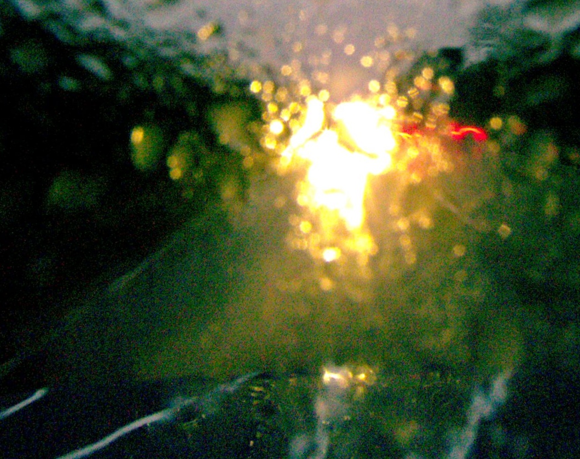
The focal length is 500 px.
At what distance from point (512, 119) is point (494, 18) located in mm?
9110

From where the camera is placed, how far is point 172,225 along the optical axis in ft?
26.7

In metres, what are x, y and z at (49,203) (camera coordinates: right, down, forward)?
(-7.42, -0.90, 16.44)

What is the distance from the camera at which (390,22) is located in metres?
16.4

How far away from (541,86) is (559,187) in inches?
646

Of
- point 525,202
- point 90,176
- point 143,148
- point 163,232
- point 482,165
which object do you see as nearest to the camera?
point 163,232

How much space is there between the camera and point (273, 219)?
818cm

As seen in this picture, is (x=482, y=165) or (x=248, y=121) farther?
(x=248, y=121)

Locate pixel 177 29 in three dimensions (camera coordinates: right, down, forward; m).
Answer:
(-8.41, -14.52, 35.43)

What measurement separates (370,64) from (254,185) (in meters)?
7.57

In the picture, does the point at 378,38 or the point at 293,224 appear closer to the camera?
the point at 293,224

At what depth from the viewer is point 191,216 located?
29.6 ft

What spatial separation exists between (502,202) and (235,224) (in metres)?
4.68

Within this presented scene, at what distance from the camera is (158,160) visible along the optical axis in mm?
20722

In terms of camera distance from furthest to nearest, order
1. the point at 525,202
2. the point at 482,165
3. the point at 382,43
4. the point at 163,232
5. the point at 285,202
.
the point at 382,43, the point at 482,165, the point at 285,202, the point at 525,202, the point at 163,232

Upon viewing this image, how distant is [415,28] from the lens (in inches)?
644

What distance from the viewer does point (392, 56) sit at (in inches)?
663

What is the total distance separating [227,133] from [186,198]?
65.7ft

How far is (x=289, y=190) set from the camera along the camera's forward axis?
11.2m

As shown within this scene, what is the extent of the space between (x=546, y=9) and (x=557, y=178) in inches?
953

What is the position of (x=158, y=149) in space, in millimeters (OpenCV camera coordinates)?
(-5202, -3176, 20071)

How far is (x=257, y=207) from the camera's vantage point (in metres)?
9.43

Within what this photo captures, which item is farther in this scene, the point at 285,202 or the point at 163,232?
the point at 285,202
